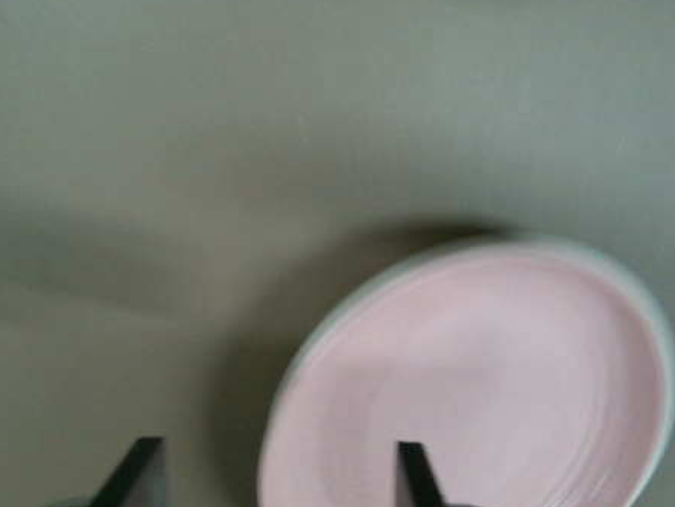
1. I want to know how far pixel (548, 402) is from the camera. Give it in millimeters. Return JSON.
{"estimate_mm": 274}
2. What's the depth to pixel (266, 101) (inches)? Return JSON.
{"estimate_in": 8.9}
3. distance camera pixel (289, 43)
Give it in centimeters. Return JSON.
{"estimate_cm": 22.2}
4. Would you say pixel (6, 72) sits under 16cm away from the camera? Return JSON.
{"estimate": false}
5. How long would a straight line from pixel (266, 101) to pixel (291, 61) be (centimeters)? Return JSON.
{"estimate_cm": 1.7}
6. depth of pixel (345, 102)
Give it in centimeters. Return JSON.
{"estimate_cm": 23.2}
